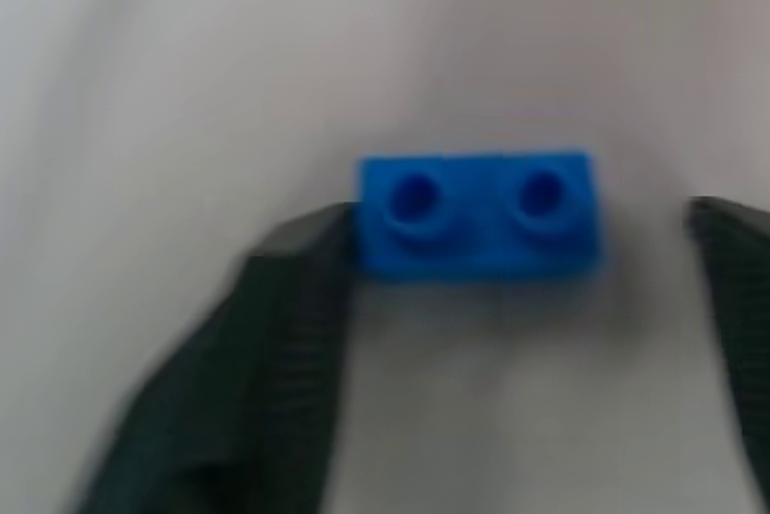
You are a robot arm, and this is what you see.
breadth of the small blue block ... 17 millimeters.
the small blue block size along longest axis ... 32 millimeters.
